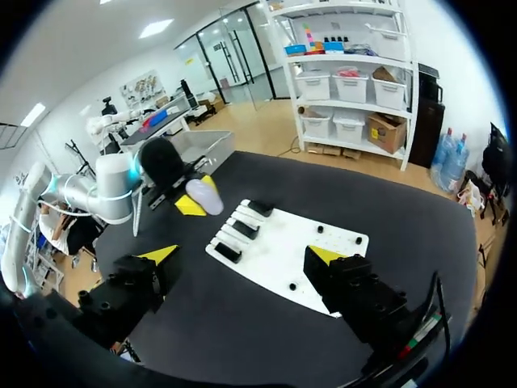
Express the location of the smooth pale plastic earbud relative to the camera as a 3D vector in centimeters, with the axes being x right, y down, z forward.
(-6.1, 0.2, 20.8)
